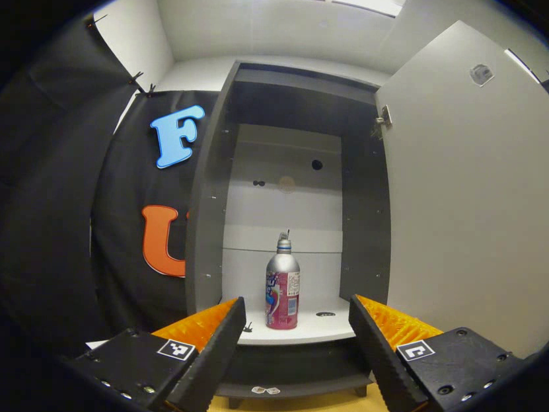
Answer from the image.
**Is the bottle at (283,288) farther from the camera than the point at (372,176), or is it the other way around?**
The point at (372,176).

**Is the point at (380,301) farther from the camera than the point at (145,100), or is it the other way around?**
The point at (145,100).

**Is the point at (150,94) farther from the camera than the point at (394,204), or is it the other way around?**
The point at (150,94).

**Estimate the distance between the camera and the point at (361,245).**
Roughly 45.9 cm.

